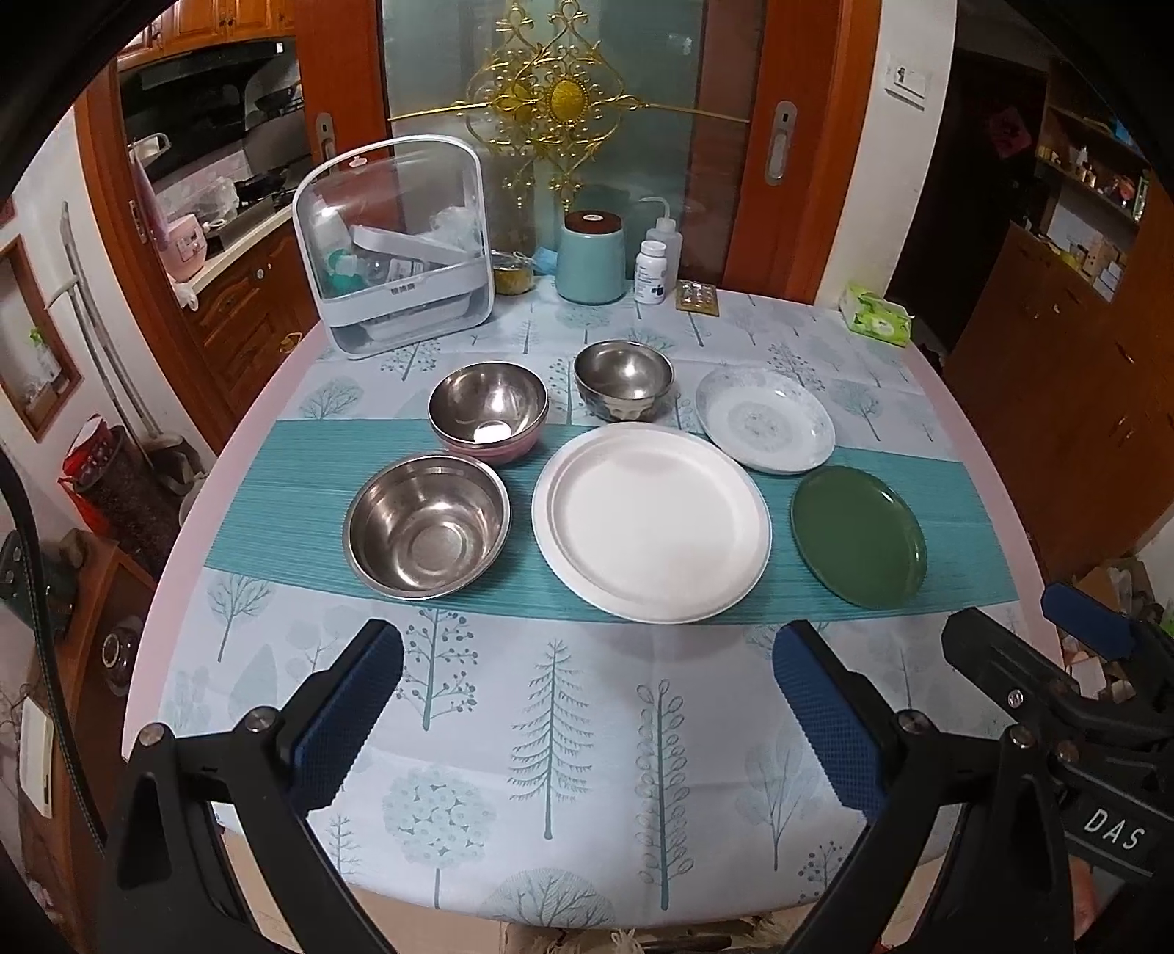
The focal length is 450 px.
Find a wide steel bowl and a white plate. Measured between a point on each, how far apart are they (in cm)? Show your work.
Wide steel bowl: pixel (425, 525), depth ≈ 41.7 cm
White plate: pixel (650, 525), depth ≈ 42.9 cm
Offset across the image ≈ 21.5 cm
Depth offset = 42.9 - 41.7 = 1.2 cm
Total distance = √(offset across the image² + depth offset²) = √(21.5² + 1.2²) = 21.5 cm
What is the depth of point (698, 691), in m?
0.334
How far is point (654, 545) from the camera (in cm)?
41.6
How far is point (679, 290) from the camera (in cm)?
70.6
